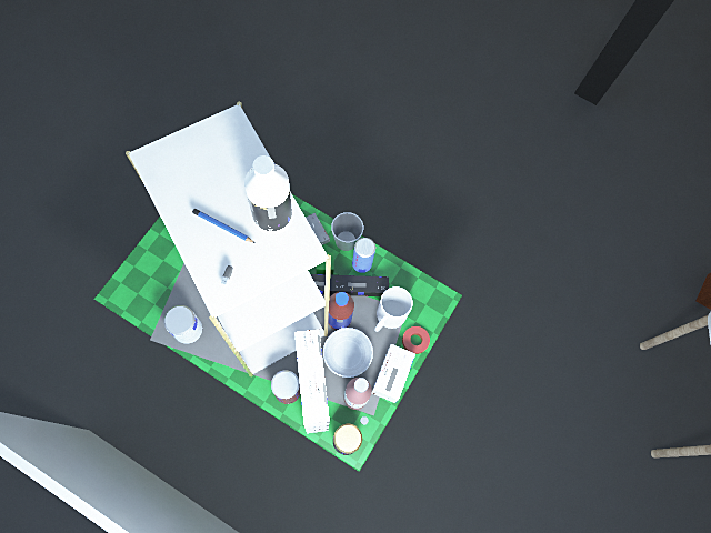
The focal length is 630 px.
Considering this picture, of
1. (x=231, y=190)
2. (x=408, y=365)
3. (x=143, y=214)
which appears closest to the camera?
(x=231, y=190)

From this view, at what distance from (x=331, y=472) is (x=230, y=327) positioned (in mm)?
1006

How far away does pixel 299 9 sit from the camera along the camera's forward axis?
2.716 meters

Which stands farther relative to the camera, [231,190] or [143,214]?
[143,214]

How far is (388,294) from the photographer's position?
5.266 ft

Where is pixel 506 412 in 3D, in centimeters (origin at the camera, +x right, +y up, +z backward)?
(52.9, -51.4, -221.7)

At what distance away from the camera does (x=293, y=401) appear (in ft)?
5.079

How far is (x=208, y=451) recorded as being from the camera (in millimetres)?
2123

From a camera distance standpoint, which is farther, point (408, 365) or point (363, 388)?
point (408, 365)

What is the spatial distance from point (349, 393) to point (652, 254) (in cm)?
157.3

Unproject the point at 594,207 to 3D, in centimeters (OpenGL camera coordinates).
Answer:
(94.5, 23.5, -249.0)

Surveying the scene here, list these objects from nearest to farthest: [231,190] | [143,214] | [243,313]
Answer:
[231,190], [243,313], [143,214]

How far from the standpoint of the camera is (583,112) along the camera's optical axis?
2626 mm

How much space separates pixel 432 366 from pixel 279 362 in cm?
81.3

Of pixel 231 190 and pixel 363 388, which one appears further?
pixel 363 388

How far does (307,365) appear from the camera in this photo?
130.7 cm

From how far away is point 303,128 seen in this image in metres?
2.533

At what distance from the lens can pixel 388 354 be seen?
1546mm

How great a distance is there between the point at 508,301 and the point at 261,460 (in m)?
1.052

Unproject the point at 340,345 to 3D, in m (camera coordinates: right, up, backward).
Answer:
(-0.038, -0.204, -1.618)

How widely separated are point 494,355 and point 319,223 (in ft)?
3.097

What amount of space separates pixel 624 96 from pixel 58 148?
2316 millimetres

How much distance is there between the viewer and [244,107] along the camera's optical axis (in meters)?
2.549
